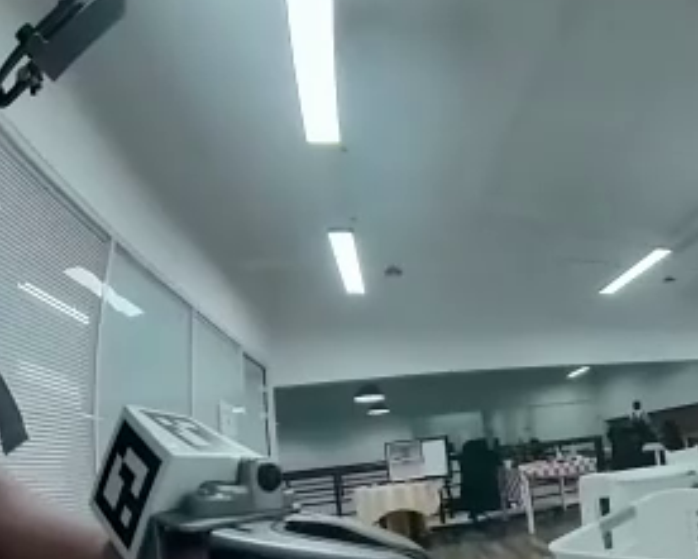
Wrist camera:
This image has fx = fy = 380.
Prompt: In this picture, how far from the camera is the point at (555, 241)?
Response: 4.66 meters from the camera.

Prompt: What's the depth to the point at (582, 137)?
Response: The point at (582, 137) sits about 3.19 meters away.

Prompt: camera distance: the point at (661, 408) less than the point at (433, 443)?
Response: no

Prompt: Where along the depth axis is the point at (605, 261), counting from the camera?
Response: Close to 4.91 meters.

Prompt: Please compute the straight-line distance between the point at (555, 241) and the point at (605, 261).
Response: It's about 1.09 meters.

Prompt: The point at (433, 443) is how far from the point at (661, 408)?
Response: Looks like 4.13 meters.

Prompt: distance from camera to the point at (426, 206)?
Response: That's 4.39 meters.

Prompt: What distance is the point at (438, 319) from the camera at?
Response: Close to 5.34 meters.

